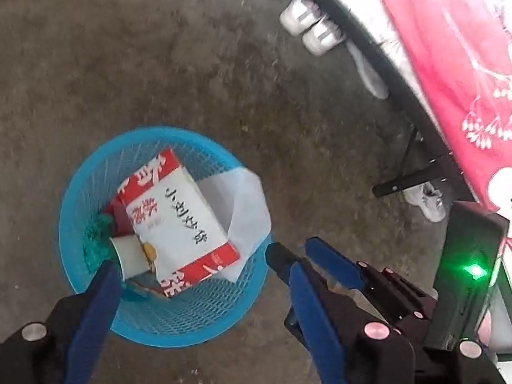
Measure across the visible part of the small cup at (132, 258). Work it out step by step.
Actual size ~ 5.9 cm
Endpoints: (125, 235), (137, 274)
Size in the image = sqrt((137 - 125)**2 + (274 - 235)**2) = 41 px
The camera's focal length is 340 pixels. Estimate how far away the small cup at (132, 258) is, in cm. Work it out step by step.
Distance from the camera = focal length * actual size / size in the image = 340 * 5.9 / 41 = 48.9 cm
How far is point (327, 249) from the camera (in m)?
0.250
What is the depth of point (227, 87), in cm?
75.4
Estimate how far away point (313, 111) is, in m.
0.855
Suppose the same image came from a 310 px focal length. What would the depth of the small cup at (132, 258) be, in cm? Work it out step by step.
Distance from the camera = focal length * actual size / size in the image = 310 * 5.9 / 41 = 44.6 cm
